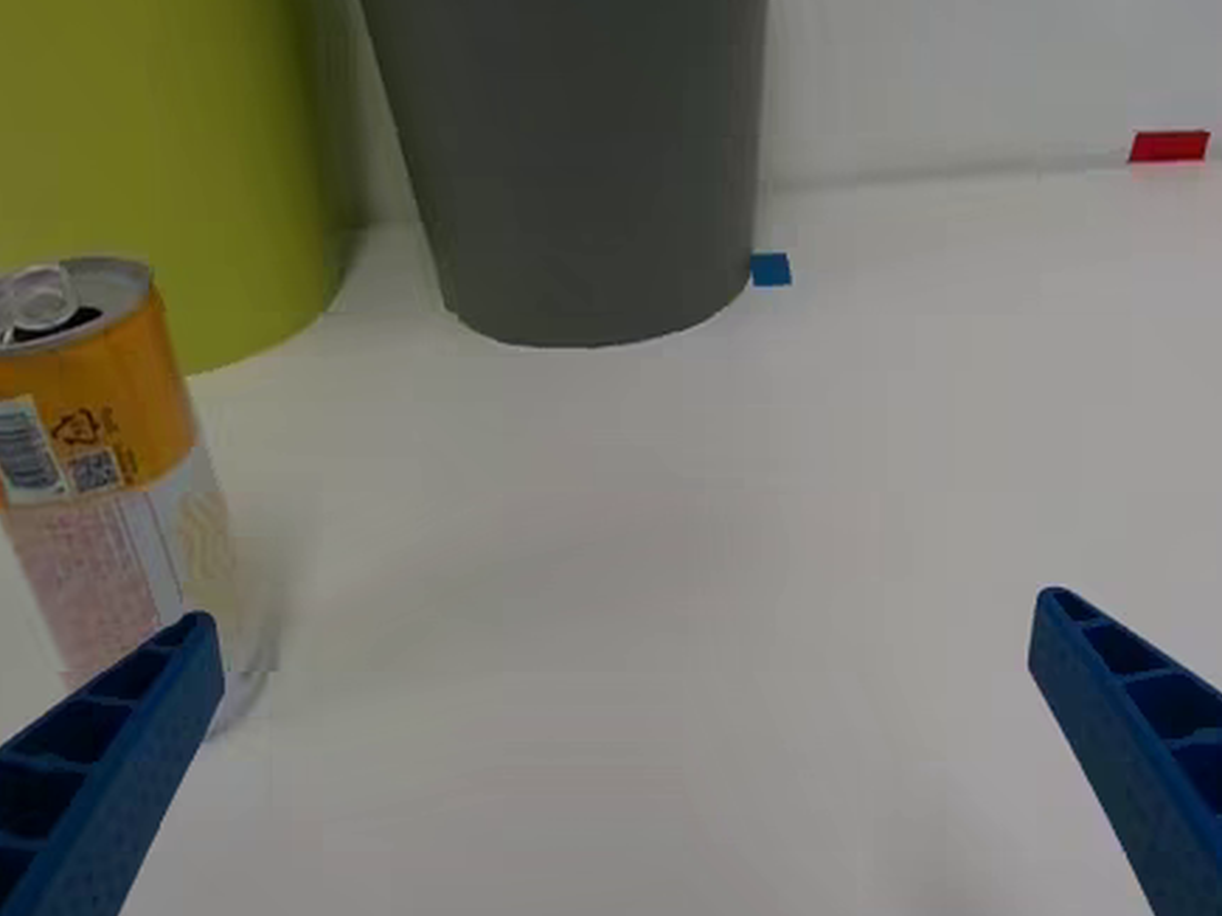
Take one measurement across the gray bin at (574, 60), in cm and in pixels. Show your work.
Physical size ~ 16.2 cm
Opposite edges: (389, 89), (761, 56)
Apparent size = sqrt((761 - 389)**2 + (89 - 56)**2) = 373 px
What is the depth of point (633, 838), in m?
0.271
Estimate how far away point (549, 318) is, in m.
0.495
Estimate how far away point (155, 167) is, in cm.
46.2
